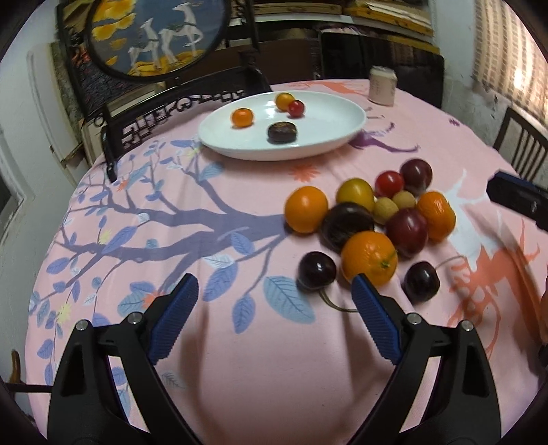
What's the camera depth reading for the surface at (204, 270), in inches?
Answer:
6.3 in.
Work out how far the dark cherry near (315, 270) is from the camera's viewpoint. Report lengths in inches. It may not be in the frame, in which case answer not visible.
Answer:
5.1 in.
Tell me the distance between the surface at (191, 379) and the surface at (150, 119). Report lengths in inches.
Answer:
17.4 in.
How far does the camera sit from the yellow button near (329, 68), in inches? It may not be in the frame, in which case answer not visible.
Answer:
not visible
